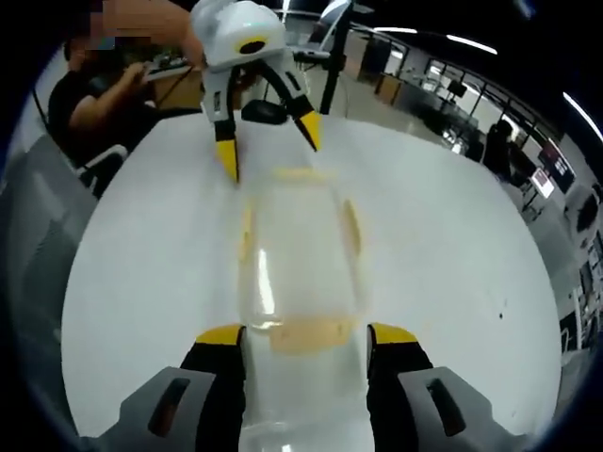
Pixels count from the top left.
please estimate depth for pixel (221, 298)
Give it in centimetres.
15 cm.

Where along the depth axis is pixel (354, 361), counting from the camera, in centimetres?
13 cm.

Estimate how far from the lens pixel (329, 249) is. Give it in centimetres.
20 cm.

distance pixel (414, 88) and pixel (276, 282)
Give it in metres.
5.11 m.

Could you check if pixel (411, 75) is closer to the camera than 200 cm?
No.

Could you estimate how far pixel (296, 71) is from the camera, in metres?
0.16 m.

